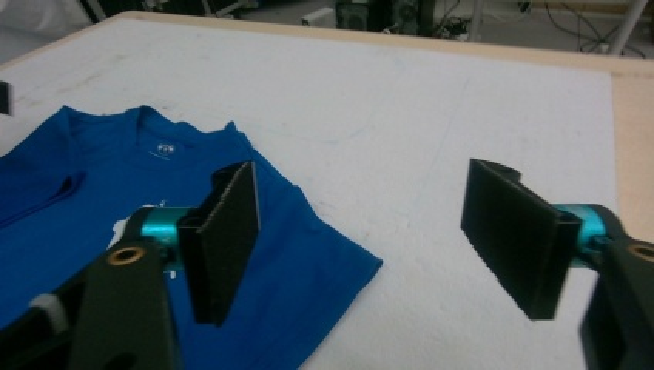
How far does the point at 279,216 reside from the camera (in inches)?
9.50

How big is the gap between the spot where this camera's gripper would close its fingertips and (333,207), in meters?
0.137

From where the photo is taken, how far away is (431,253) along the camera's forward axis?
0.213 meters

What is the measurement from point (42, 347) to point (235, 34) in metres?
0.539

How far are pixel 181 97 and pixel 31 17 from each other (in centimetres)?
165.8

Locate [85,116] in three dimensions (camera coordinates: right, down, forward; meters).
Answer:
(-0.270, -0.078, 0.373)

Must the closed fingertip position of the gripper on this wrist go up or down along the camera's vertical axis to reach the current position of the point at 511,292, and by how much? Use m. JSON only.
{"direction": "down", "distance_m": 0.020}

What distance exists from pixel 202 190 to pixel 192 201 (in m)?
0.012

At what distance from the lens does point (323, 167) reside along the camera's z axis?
0.921 feet

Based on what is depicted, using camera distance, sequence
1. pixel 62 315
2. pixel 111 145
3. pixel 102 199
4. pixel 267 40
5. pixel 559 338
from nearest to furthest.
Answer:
pixel 62 315 → pixel 559 338 → pixel 102 199 → pixel 111 145 → pixel 267 40

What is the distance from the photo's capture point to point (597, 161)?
0.251 metres

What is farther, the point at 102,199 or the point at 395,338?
the point at 102,199

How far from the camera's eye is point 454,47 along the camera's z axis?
405mm

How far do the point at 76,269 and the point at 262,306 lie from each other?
0.460 ft

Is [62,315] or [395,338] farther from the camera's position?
[395,338]

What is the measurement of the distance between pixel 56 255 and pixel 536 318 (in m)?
0.298

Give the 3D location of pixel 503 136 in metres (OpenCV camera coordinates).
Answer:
(0.151, -0.042, 0.283)

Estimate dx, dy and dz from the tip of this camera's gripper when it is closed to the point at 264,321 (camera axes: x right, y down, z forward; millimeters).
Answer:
(-44, 70, 80)

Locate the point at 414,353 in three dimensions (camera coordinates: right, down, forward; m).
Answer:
(0.046, 0.087, 0.172)

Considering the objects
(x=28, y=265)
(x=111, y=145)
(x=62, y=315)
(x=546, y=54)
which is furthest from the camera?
(x=546, y=54)

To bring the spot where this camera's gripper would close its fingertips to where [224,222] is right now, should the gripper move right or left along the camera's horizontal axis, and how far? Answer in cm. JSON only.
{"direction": "left", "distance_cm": 3.4}

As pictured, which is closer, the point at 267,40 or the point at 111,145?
the point at 111,145

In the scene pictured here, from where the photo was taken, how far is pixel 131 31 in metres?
0.594

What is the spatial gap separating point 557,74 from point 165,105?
425 millimetres

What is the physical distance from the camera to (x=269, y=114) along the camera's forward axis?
1.134ft

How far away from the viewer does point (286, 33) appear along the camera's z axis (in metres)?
0.495

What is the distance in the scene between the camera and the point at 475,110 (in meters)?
0.312
